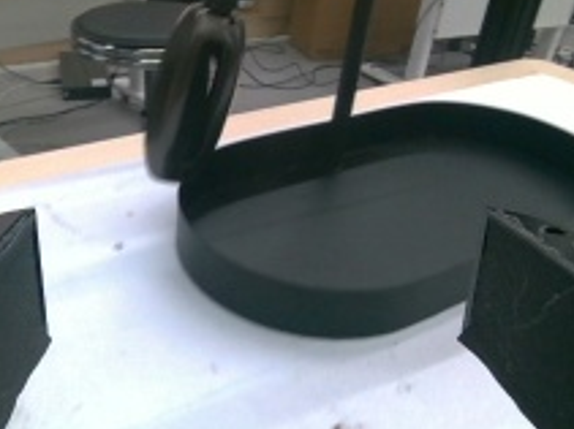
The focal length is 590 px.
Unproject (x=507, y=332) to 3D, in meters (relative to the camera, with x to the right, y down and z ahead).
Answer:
(0.035, 0.019, 0.101)

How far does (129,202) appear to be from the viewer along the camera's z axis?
355 mm

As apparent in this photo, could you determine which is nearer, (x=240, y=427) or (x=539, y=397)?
(x=539, y=397)

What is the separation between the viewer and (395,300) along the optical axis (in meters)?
0.27

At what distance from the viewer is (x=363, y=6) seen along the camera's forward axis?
1.196 ft

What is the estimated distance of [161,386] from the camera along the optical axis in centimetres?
23.8

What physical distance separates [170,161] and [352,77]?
138 mm

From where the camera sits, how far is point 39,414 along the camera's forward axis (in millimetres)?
218

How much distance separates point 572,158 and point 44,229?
34.9 centimetres

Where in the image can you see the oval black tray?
(390, 281)

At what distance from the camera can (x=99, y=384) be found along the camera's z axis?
0.767 ft

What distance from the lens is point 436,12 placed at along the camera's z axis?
7.360 feet

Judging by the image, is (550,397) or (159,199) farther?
(159,199)

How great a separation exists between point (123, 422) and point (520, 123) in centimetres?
36.1

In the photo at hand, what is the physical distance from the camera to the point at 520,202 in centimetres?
40.9

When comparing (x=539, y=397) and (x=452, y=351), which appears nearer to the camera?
(x=539, y=397)

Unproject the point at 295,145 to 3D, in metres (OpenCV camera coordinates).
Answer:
(0.004, -0.046, 0.398)

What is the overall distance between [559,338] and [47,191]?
1.083ft
